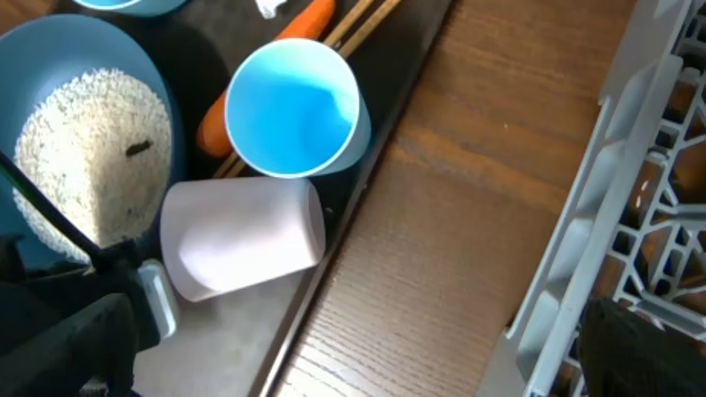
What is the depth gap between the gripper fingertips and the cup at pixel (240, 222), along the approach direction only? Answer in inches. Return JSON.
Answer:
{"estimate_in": 6.8}
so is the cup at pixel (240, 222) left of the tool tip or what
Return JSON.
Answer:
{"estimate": true}
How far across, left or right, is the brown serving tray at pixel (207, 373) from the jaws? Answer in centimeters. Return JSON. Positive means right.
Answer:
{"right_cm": -11.1}
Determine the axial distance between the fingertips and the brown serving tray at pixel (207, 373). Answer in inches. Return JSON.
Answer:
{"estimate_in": 7.1}
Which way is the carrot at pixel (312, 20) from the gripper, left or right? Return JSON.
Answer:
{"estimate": "left"}
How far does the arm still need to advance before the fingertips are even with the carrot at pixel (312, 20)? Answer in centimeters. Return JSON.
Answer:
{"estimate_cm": 27.6}
